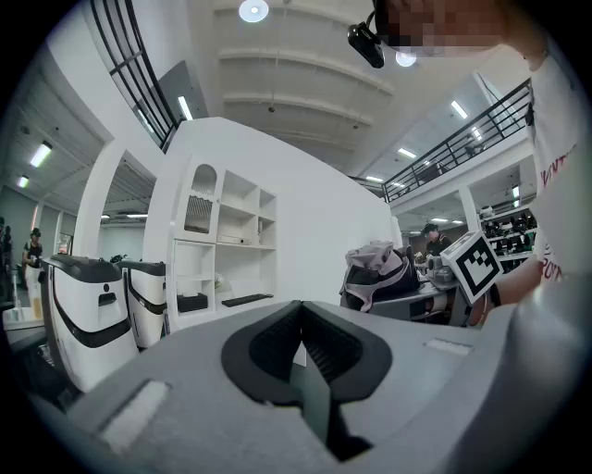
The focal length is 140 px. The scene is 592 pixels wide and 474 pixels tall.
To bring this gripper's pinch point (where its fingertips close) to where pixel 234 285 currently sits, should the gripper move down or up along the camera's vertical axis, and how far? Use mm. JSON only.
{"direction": "down", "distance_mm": 438}

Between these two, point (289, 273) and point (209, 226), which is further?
point (289, 273)

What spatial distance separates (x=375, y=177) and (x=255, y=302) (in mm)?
7145

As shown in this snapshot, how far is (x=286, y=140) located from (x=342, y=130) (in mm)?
2189

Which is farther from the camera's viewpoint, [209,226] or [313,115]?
[313,115]

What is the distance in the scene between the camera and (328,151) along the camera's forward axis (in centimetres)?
532.5

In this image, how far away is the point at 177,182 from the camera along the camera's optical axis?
144.3 cm

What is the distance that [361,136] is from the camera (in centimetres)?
456.4

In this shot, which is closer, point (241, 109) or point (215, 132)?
point (215, 132)

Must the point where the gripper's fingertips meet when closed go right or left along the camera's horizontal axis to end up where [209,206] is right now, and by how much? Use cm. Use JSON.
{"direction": "left", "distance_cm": 64.8}

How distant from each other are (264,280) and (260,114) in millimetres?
5096

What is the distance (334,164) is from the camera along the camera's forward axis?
19.600 ft

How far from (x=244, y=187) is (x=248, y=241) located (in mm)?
566

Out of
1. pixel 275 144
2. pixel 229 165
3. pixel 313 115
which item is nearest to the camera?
pixel 229 165

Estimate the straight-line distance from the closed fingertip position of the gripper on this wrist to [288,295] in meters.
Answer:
1.440

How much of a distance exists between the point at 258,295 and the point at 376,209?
7.119ft

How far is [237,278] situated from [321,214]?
4.289ft

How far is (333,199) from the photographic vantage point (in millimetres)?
1959

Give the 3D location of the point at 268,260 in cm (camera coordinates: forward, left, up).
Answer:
(153.8, 32.6, -28.5)

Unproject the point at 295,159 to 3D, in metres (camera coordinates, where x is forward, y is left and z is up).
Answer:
(2.011, 0.033, 1.176)

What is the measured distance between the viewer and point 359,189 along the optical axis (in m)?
2.175

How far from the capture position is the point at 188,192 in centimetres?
76.9

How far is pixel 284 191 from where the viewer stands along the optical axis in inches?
70.18

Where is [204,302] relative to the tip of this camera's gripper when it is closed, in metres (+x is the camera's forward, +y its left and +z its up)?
(0.755, 0.695, -0.444)

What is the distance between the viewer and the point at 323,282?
1.562 m

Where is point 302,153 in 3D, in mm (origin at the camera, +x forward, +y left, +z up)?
(2095, -72, 1349)

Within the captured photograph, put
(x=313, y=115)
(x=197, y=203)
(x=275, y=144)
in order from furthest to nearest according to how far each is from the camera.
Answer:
1. (x=313, y=115)
2. (x=275, y=144)
3. (x=197, y=203)
